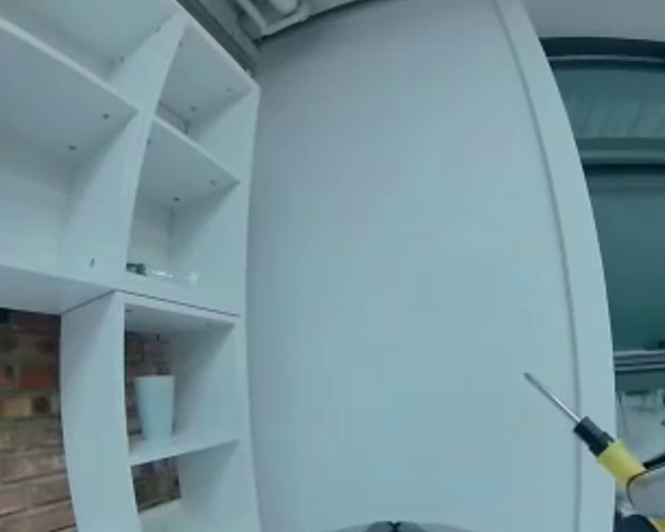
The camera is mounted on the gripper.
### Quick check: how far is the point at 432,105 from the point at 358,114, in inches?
~10.0 in

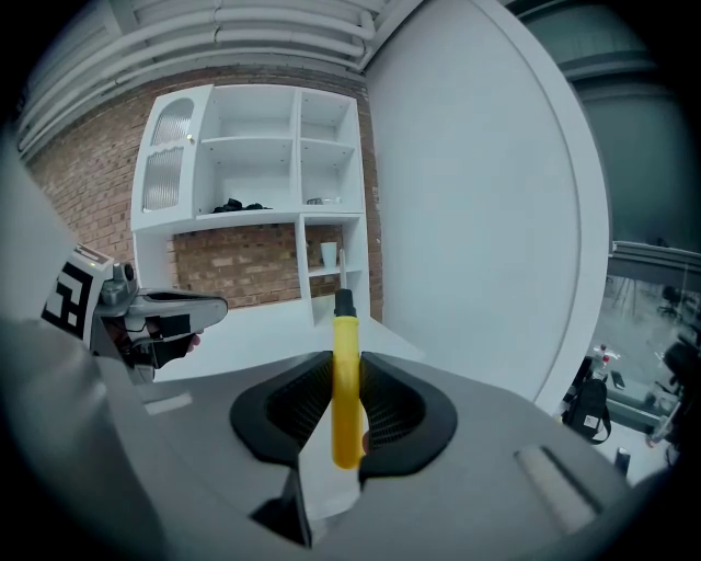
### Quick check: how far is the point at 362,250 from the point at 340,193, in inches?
~15.1 in

